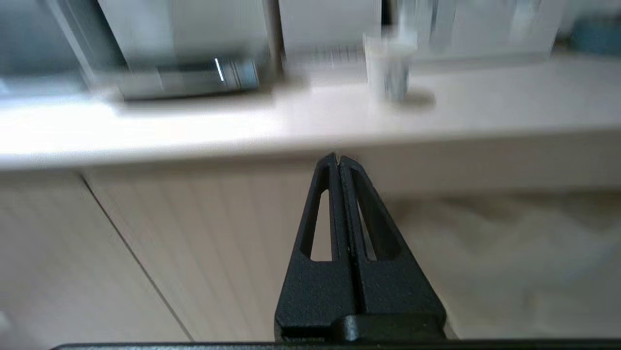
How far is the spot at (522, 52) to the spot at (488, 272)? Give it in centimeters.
45.8 cm.

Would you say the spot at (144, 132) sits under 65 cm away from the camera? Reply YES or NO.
YES.

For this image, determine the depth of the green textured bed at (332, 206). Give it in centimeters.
No green textured bed in this image.

